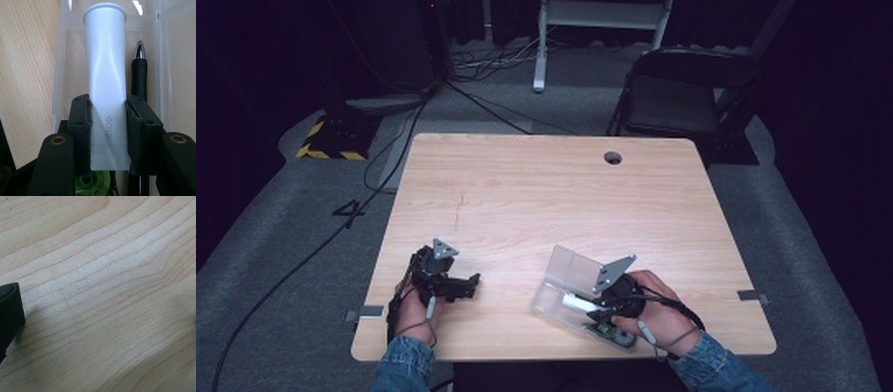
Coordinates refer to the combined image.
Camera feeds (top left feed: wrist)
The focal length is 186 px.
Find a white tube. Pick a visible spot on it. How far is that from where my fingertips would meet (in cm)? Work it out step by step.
Where the fingertips would meet: at (105, 107), depth ≈ 11.2 cm
White tube: at (106, 74), depth ≈ 9.6 cm
Forward = object depth - fingertip depth = 9.6 - 11.2 = -1.6 cm
Right of the fingertips ≈ -0.1 cm
Down from the fingertips ≈ -1.8 cm
Total distance = sqrt(forward^2 + right^2 + down^2) = sqrt((-1.6)^2 + (-0.1)^2 + (-1.8)^2) = 2.4 cm
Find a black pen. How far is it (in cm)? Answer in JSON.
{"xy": [140, 74], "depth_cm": 13.6}
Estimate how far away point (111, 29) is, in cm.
9.8
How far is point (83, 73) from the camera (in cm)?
14.7
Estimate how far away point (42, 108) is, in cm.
14.3
